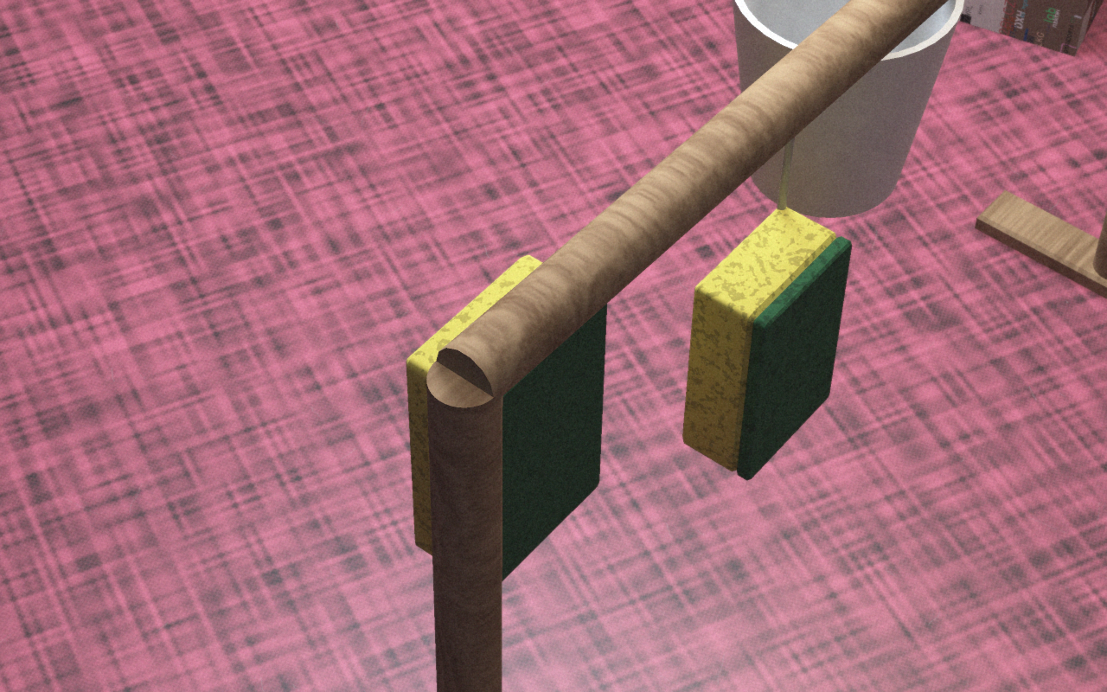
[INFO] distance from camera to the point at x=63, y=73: 1.42 m
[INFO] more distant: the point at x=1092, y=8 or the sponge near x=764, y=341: The point at x=1092, y=8
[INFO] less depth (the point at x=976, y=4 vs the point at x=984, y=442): The point at x=984, y=442
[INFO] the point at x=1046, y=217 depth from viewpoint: 1.33 m
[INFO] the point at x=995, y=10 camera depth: 1.45 m
